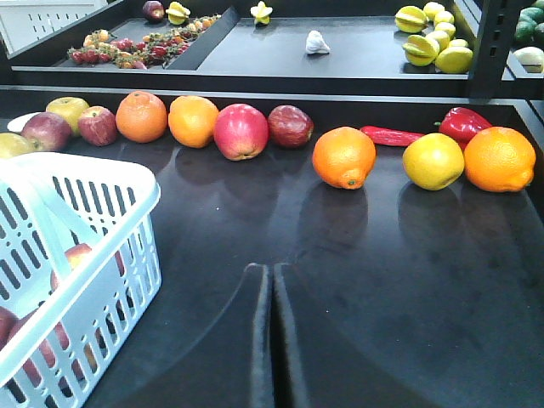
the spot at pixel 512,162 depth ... 22 in
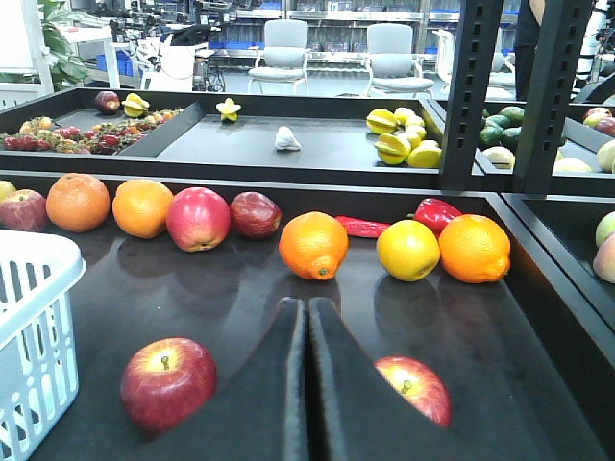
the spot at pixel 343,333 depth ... 4 in
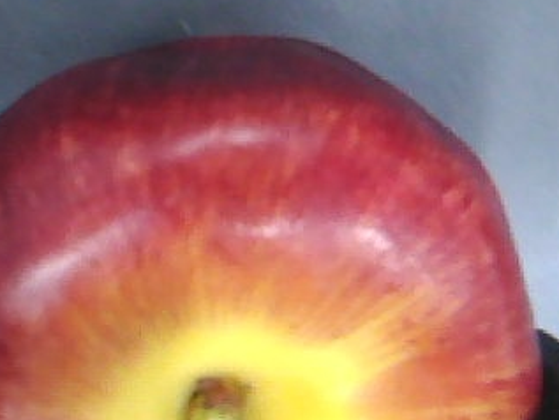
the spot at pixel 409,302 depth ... 4 in
